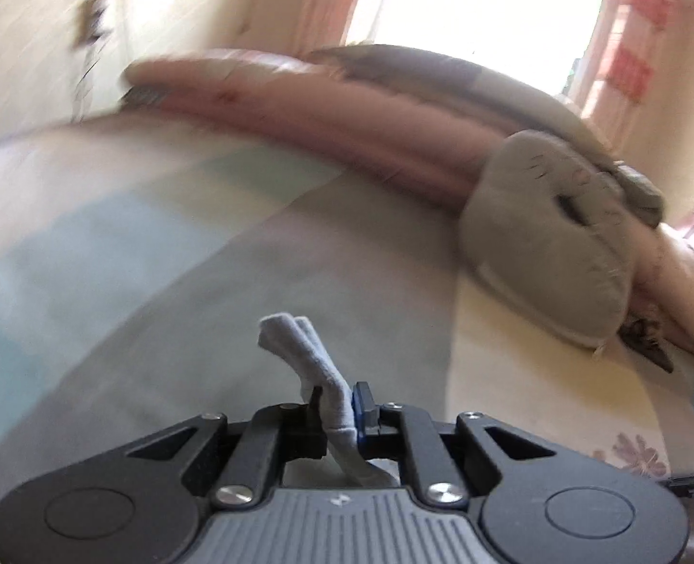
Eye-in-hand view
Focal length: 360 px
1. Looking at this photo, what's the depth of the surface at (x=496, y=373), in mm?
It's 308 millimeters away.
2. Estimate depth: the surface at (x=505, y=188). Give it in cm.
Roughly 46.4 centimeters.
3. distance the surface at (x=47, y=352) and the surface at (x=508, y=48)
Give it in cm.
Somewhere around 265.6 centimeters.
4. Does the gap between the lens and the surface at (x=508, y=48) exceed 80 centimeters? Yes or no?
Yes
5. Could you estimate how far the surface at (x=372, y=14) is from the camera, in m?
1.914 meters or so.
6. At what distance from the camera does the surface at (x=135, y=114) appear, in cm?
Somewhere near 70.9 centimeters.
